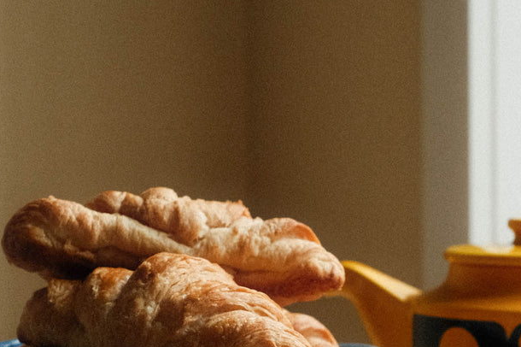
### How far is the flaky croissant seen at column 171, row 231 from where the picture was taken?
27.3 inches

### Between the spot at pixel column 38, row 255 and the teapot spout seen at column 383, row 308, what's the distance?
9.5 inches

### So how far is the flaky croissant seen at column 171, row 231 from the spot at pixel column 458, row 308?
7.1 inches

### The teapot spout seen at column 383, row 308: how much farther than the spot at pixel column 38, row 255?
7.4 inches

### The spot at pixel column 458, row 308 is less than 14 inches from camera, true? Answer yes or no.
no

